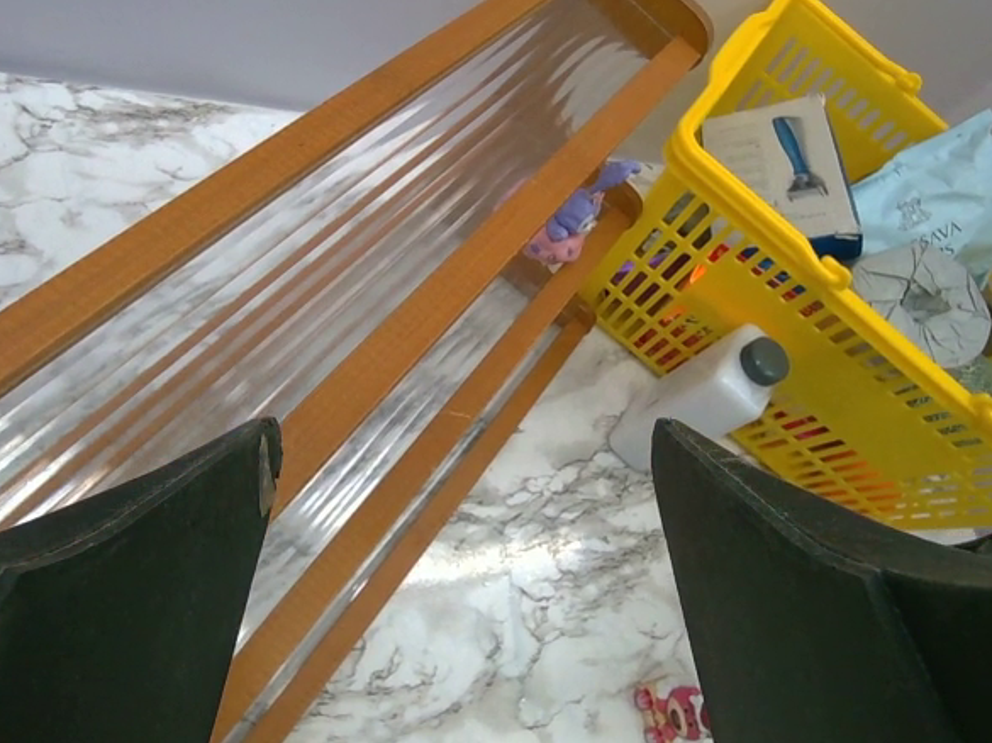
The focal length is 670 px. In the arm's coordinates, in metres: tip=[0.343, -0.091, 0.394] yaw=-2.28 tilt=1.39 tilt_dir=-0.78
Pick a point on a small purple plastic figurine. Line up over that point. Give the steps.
Small purple plastic figurine: at (557, 245)
Going straight down, the gripper lands at: (312, 586)
Offset right in the image ≈ 0.130 m
Offset up in the image ≈ 0.223 m
Image right, in the arm's axes = (cos(yaw), sin(yaw)) = (cos(-2.28), sin(-2.28)) = (-0.651, -0.759)
Image up, in the arm's axes = (-sin(yaw), cos(yaw)) = (0.759, -0.651)
Move = offset right × image right + offset up × image up = 0.130 × (-0.651, -0.759) + 0.223 × (0.759, -0.651) = (0.085, -0.244) m
Goal = tip + move = (0.343, -0.091) + (0.085, -0.244) = (0.428, -0.335) m
Distance to move = √(0.085² + (-0.244)²) = 0.258 m
Lined up to begin with (within 0.02 m)? 0.258 ≥ 0.02, so no
